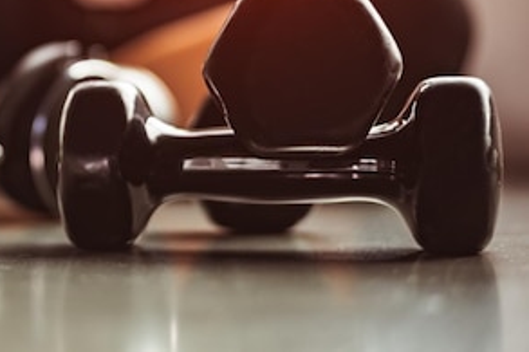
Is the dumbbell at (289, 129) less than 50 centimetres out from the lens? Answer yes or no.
No.
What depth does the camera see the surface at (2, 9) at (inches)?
Around 67.5 inches.
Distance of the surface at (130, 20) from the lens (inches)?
The depth is 65.5 inches.
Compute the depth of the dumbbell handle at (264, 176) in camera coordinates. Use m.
1.033 metres, roughly.
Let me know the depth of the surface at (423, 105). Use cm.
About 101.0 centimetres from the camera.
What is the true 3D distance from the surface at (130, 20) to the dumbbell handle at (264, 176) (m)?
Straight line: 0.633 metres.
